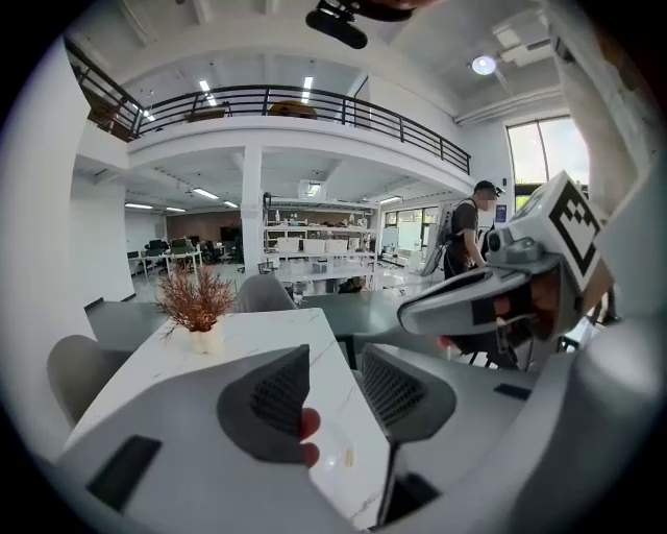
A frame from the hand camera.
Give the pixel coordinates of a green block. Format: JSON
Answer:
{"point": null}
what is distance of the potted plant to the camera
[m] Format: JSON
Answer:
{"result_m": 0.31}
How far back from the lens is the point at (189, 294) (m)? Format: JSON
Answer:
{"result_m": 0.29}
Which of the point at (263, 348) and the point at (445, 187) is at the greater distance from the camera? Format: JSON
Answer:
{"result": "point at (445, 187)"}
